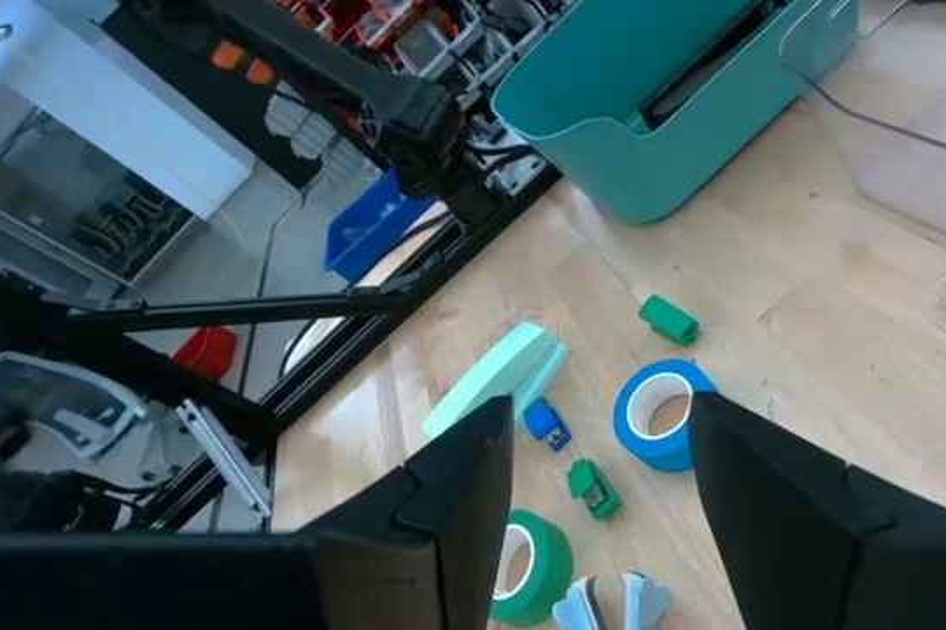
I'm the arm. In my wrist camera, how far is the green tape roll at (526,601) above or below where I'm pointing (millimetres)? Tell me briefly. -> 198 millimeters down in the wrist view.
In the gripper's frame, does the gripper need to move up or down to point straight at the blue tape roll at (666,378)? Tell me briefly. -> Shift down.
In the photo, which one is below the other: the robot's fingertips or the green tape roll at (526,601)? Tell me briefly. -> In the photo, the green tape roll at (526,601) is below the robot's fingertips.
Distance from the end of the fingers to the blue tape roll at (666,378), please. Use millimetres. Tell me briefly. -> 238 millimeters in a straight line.
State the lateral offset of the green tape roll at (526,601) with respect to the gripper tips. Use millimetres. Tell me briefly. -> It comes to 22 millimeters left.
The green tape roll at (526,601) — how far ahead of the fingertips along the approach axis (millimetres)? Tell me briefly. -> That'd be 141 millimeters.
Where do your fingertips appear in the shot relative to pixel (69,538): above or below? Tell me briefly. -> In the shot, the fingertips are above pixel (69,538).
